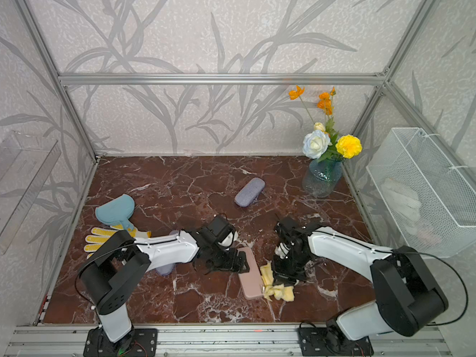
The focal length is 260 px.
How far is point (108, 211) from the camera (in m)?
1.031
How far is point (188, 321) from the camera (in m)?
0.794
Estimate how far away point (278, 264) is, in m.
0.789
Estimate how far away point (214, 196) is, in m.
1.090
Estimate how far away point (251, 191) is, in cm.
105.9
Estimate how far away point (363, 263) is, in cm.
49.9
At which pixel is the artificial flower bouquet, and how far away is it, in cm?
(334, 149), 86.2 cm
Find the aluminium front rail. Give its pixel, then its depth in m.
(175, 344), 0.768 m
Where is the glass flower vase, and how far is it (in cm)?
(321, 176), 100.9 cm
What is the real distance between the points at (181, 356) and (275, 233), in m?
0.436
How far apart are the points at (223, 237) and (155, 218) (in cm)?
37.6
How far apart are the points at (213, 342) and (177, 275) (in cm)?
22.5
